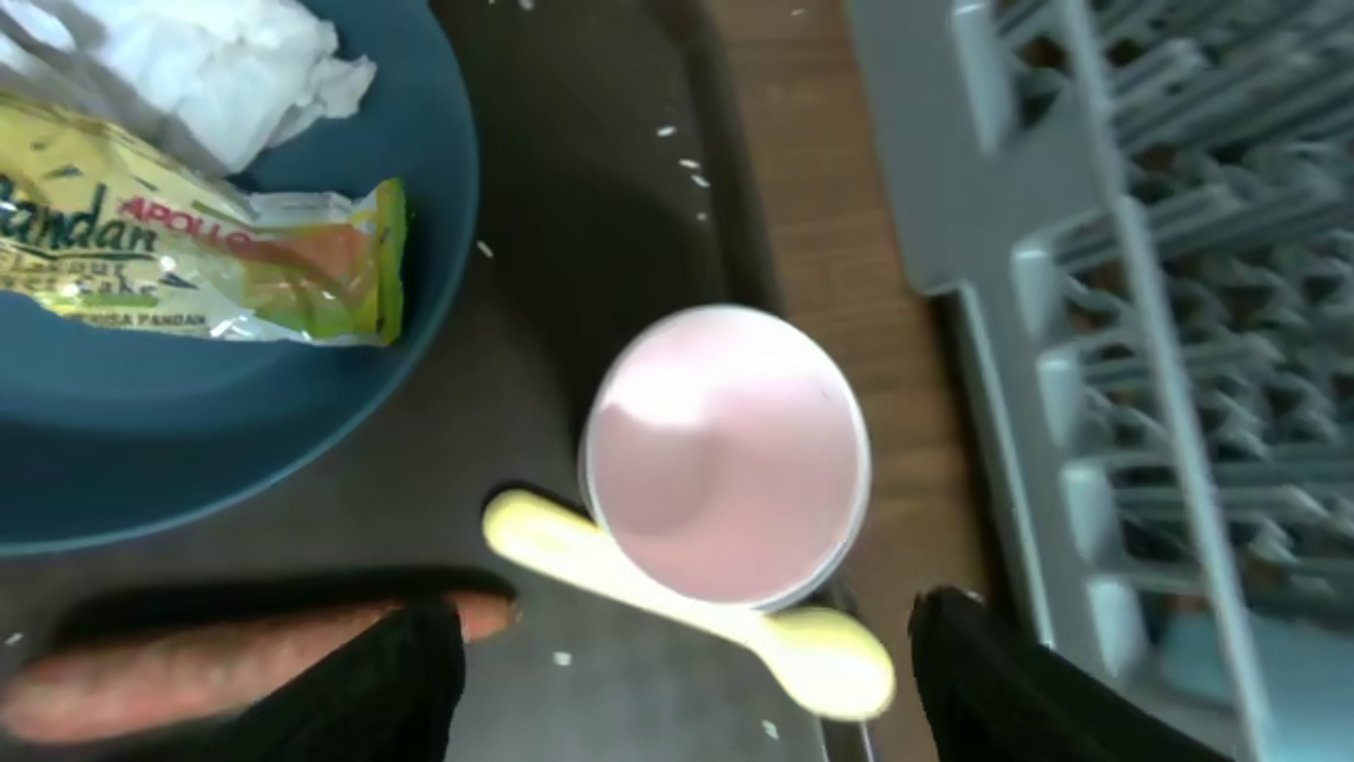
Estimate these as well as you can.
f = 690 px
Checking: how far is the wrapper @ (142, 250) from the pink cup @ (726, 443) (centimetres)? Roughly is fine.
about 17 cm
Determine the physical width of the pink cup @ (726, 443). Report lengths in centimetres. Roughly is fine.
about 8 cm
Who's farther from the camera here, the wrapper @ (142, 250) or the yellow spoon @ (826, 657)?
the yellow spoon
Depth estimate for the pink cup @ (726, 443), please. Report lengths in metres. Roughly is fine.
about 0.21 m
